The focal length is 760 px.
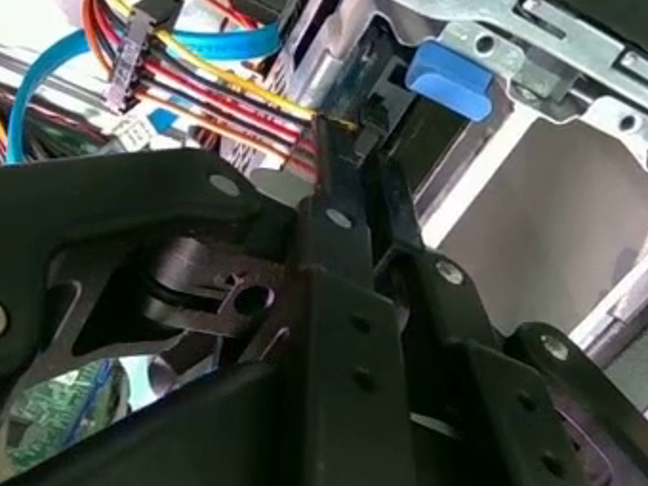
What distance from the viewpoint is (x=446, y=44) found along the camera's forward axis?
14.1cm

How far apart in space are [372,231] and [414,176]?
0.030 meters

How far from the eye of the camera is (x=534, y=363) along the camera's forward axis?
12.0 centimetres

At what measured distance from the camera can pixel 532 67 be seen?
0.146m

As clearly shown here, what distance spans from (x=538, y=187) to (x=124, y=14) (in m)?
0.148

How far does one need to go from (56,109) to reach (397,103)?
7.73 inches

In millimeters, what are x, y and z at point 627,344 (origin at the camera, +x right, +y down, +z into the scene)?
(67, 22, 170)

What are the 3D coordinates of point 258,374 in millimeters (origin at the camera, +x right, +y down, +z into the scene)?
(-8, 16, 91)

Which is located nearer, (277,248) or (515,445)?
(515,445)

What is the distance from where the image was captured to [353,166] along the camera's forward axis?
0.140m

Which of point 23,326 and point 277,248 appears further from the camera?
point 277,248

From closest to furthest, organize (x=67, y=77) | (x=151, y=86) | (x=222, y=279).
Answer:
(x=222, y=279) → (x=151, y=86) → (x=67, y=77)

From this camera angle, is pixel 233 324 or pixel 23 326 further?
pixel 233 324

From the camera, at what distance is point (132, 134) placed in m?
0.262

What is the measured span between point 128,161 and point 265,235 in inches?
0.98

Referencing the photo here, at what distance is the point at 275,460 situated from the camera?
79mm

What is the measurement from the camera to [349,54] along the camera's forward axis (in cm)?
15.3

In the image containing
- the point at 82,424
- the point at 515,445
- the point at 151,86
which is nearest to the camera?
the point at 515,445

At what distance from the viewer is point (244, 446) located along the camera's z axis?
0.263 feet

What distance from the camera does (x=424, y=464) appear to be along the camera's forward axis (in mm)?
91

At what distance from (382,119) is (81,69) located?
0.187 m

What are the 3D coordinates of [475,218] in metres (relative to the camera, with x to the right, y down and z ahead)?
(0.055, -0.009, 0.278)
